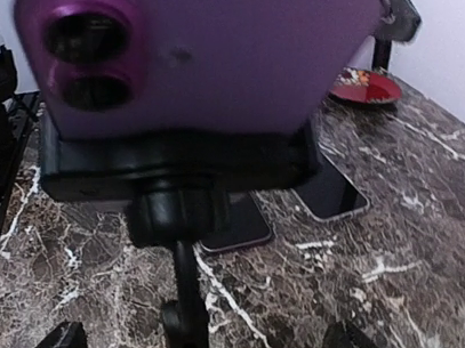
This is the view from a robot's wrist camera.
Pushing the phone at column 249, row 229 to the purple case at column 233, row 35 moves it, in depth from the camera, closer
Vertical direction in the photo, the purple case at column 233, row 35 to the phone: down.
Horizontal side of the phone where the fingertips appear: left
